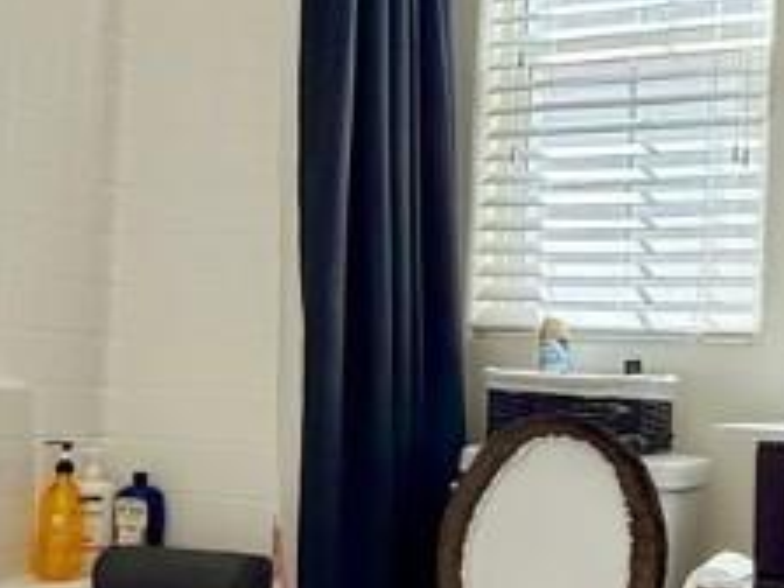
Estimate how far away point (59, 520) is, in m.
2.467
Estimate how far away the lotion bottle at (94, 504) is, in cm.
254.1
